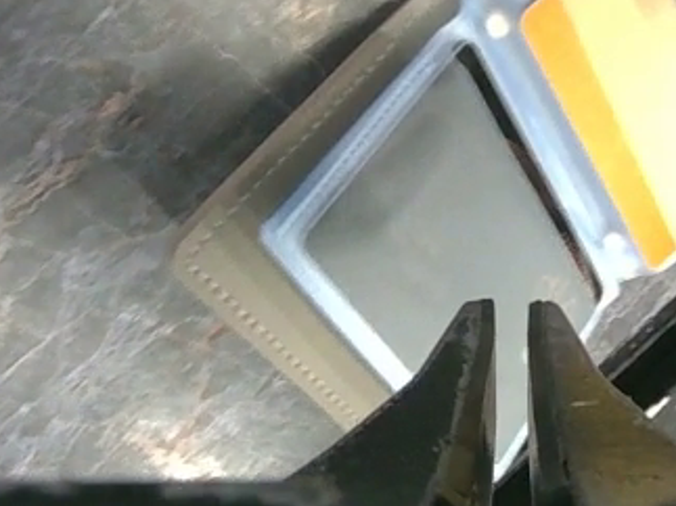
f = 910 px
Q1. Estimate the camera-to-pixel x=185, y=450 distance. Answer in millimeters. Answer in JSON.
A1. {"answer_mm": 204}

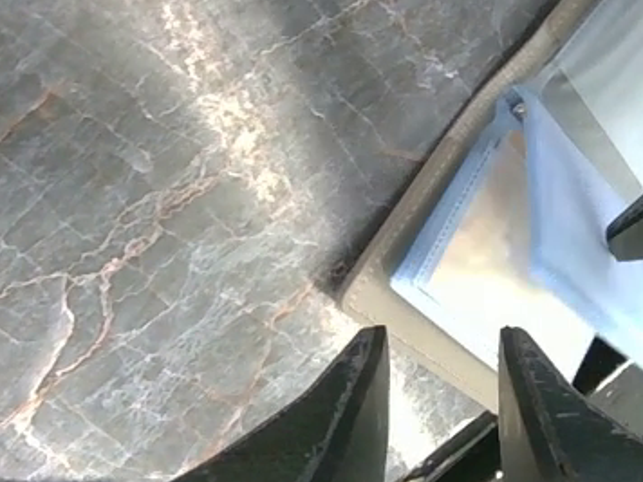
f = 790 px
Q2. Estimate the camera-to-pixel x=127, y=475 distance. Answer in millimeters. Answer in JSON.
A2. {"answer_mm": 220}

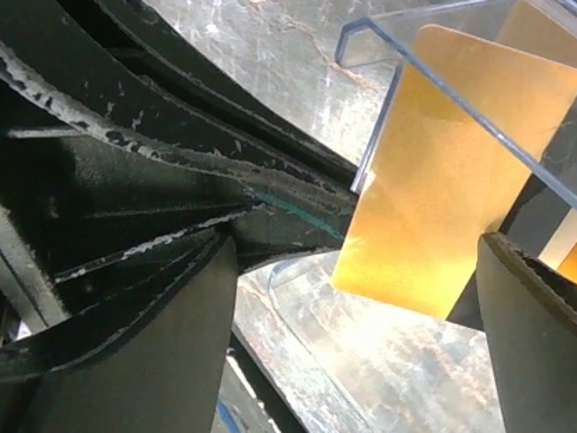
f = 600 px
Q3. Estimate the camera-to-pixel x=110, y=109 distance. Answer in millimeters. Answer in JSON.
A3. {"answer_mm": 105}

